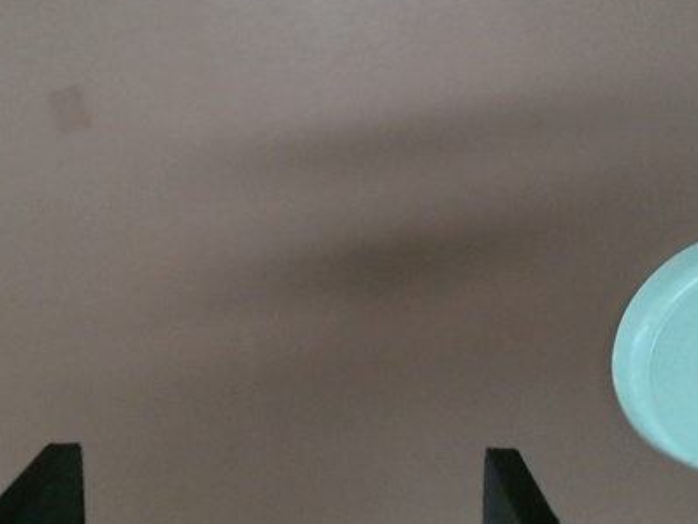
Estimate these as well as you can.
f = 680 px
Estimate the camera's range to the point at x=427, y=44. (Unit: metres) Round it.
Approximately 0.42 metres.
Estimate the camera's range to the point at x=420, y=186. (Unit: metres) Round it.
Approximately 0.45 metres.
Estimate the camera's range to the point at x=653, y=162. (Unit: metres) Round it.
Approximately 0.44 metres.
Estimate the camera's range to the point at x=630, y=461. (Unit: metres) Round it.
Approximately 0.52 metres.
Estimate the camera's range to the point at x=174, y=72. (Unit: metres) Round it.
Approximately 0.43 metres.
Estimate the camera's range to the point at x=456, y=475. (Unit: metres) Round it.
Approximately 0.53 metres.
